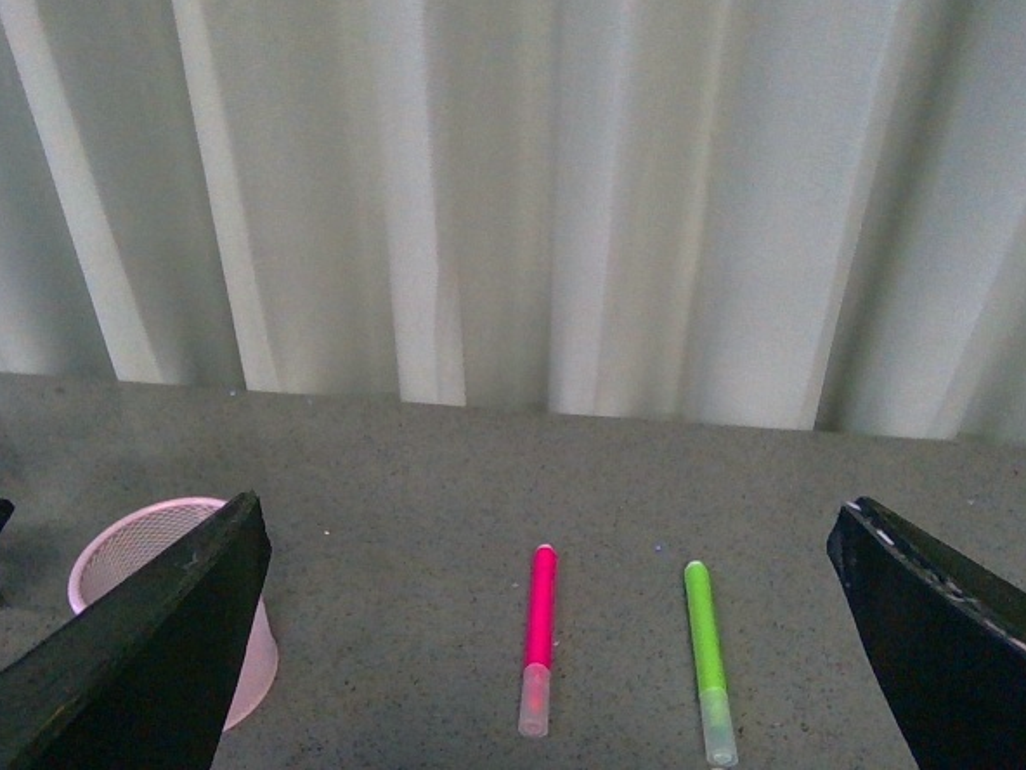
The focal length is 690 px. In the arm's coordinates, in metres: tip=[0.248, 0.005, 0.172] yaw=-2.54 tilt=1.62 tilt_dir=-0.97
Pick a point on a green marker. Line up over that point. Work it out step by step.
Green marker: pixel (707, 656)
Going straight down, the gripper lands: below the picture
Error right in the picture ≈ 0.114 m
Error up in the picture ≈ 0.196 m
Picture right, in the arm's axes = (cos(yaw), sin(yaw)) = (cos(-2.54), sin(-2.54)) = (-0.824, -0.566)
Picture up, in the arm's axes = (-sin(yaw), cos(yaw)) = (0.566, -0.824)
Move = error right * picture right + error up * picture up = 0.114 * (-0.824, -0.566) + 0.196 * (0.566, -0.824) = (0.017, -0.226) m
Target = tip + move = (0.248, 0.005) + (0.017, -0.226) = (0.265, -0.221) m
Distance to move = sqrt(0.017^2 + (-0.226)^2) = 0.227 m
Already lined up (within 0.02 m)? 0.227 >= 0.02, so no
